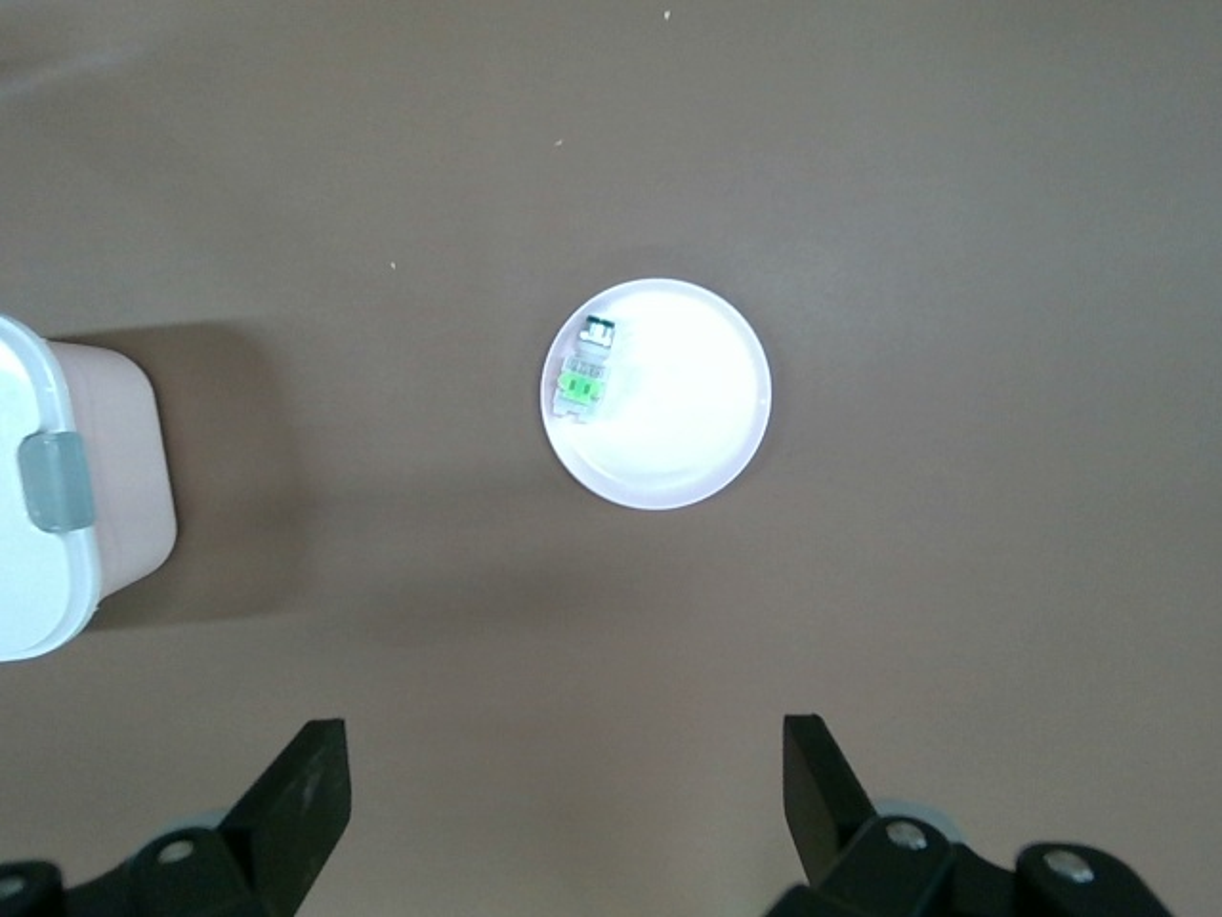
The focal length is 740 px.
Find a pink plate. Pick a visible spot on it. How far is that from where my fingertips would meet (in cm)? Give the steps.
Where the fingertips would meet: pixel (566, 730), depth ~ 16.4 cm
Pink plate: pixel (697, 409), depth ~ 61.0 cm
Ahead = object depth - fingertip depth = 61.0 - 16.4 = 44.6 cm
Right of the fingertips ~ 7.9 cm
Down from the fingertips ~ -10.2 cm
Distance = sqrt(ahead**2 + right**2 + down**2) = sqrt(44.6**2 + 7.9**2 + (-10.2)**2) = 46.4 cm
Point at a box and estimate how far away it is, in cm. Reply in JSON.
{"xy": [67, 497], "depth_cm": 48.2}
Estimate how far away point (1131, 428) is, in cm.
60.1
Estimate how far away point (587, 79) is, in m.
0.59
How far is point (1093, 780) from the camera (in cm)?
63.7
